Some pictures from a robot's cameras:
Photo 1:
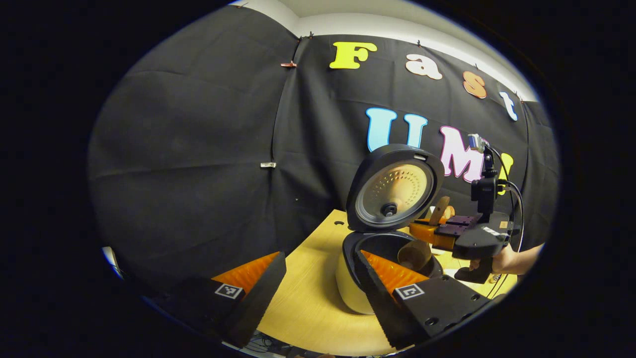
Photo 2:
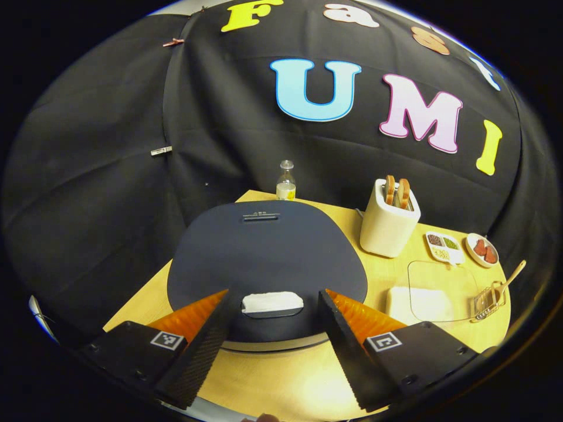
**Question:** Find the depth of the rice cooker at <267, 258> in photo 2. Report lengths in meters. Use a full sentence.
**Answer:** The rice cooker at <267, 258> in photo 2 appears at a camera distance of 0.197 m.

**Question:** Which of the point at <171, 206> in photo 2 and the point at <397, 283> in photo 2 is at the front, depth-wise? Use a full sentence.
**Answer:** Out of the point at <171, 206> in photo 2 and the point at <397, 283> in photo 2, closest to the camera is the point at <397, 283> in photo 2.

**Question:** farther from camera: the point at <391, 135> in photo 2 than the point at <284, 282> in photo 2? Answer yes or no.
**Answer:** Yes

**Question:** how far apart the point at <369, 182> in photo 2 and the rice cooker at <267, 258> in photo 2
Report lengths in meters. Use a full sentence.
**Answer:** Taking depth into account, the point at <369, 182> in photo 2 and the rice cooker at <267, 258> in photo 2 are 0.597 m apart.

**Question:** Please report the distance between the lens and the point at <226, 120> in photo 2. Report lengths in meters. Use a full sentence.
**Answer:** The camera is separated from the point at <226, 120> in photo 2 by 0.644 m.

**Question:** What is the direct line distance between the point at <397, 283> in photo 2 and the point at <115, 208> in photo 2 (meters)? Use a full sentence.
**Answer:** The point at <397, 283> in photo 2 and the point at <115, 208> in photo 2 are 0.966 m apart.

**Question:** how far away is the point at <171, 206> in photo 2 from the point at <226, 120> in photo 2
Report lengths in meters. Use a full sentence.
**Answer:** The real-world distance between the point at <226, 120> in photo 2 and the point at <171, 206> in photo 2 is approximately 0.524 m.

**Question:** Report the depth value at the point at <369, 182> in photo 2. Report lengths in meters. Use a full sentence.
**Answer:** The point at <369, 182> in photo 2 sits 0.646 m from the camera.

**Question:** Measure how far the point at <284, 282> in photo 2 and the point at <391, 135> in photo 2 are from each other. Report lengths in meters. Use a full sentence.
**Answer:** A string stretched from the point at <284, 282> in photo 2 to the point at <391, 135> in photo 2 would measure 0.656 m.

